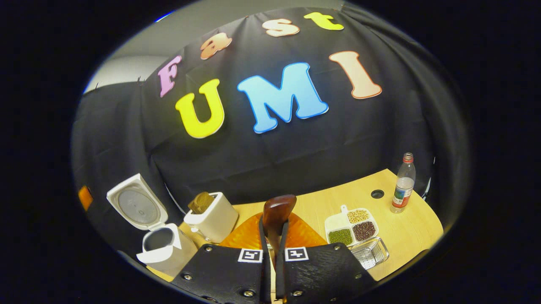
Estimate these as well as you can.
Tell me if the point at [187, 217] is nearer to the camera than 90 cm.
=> Yes
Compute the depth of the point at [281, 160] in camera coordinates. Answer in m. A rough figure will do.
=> 0.63 m
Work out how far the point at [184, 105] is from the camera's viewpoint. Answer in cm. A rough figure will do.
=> 60 cm
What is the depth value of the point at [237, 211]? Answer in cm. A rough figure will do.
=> 62 cm
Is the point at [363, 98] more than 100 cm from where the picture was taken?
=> No
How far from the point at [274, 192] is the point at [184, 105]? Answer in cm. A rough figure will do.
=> 74 cm
